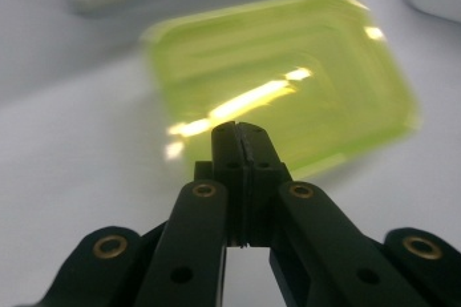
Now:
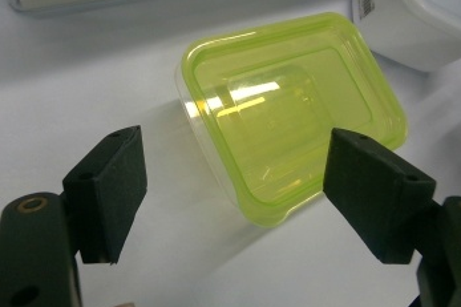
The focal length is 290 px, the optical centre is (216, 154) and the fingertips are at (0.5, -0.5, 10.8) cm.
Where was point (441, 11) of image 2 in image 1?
out of view
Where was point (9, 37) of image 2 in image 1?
[73, 37]
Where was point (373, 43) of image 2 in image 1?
[425, 4]
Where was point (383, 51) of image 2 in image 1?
[437, 10]
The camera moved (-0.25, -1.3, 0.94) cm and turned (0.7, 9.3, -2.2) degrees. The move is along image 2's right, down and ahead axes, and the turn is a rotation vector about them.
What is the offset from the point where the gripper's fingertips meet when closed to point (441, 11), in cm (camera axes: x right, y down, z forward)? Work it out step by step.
Same point in image 1: out of view, so can't triangulate
Depth by eye ≈ 23.7 cm
Right of the camera ≈ 18.6 cm
Down from the camera ≈ -11.9 cm
From the fingertips = (right, down, depth) - fingertips = (18.6, -11.9, 23.7) - (0.5, -0.5, 10.8) = (18.1, -11.4, 12.9) cm
Would closing now pinch that exact spot? no
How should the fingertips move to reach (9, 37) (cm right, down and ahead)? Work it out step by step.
Same point in image 1: (73, 37)
Lens distortion: small
With the camera's turn undone = (73, 37) rotated by (-0.7, -9.3, 2.2) degrees = (15, 23)
Shift in y = 23 - 37 = -14 px
Pixels from centre = 23 - 154 = -131 px
Depth = (focal length * move down - pixels from centre * move ahead) / shift = (290 * (-1.3) - (-131) * 0.94) / (-14) = (-377 - (-123.14)) / (-14) = -253.86 / (-14) = 18.1 cm
Right of the camera ≈ -13.1 cm
Down from the camera ≈ -7.4 cm
From the fingertips = (right, down, depth) - fingertips = (-13.1, -7.4, 18.1) - (0.5, -0.5, 10.8) = (-13.6, -6.9, 7.3) cm
Would closing now pinch that exact spot? no
